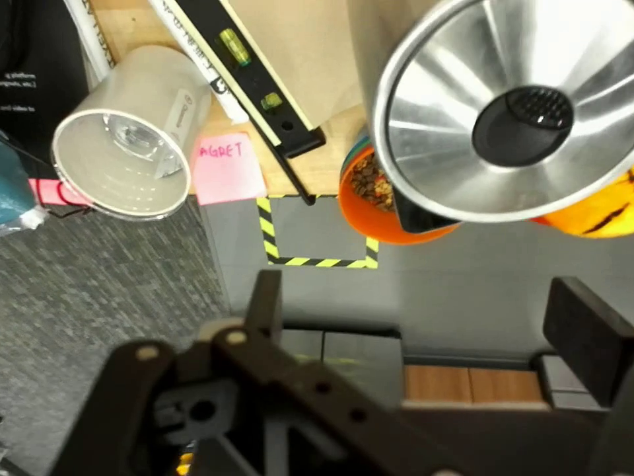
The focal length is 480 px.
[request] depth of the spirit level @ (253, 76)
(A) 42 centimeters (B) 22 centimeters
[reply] (A) 42 centimeters
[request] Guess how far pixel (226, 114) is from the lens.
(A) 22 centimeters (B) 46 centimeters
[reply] (B) 46 centimeters
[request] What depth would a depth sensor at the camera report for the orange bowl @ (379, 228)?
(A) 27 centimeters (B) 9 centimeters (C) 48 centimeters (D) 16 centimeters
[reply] (C) 48 centimeters
